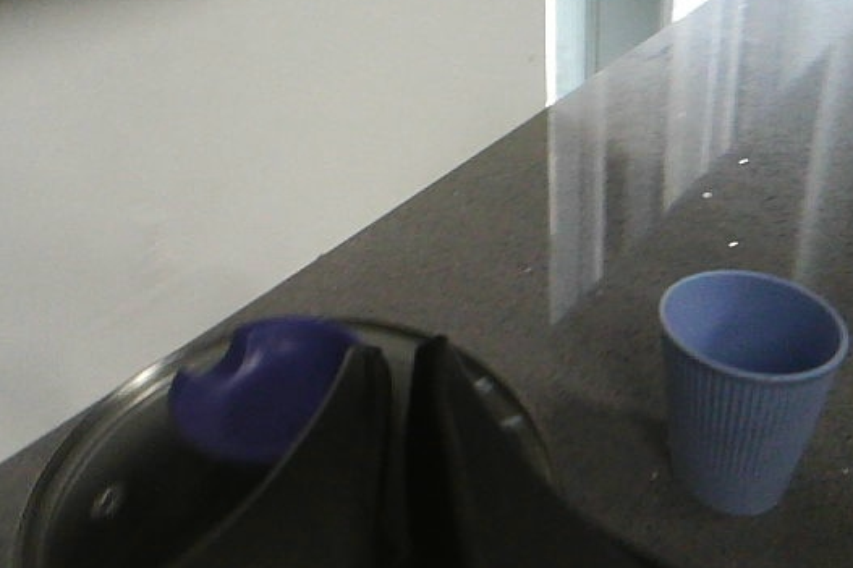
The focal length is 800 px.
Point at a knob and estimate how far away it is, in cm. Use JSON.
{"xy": [264, 387], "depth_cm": 24.1}
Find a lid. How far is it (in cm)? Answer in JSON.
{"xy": [80, 470], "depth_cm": 27.3}
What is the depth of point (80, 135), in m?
0.45
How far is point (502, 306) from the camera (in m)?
0.58
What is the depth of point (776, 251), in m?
0.61
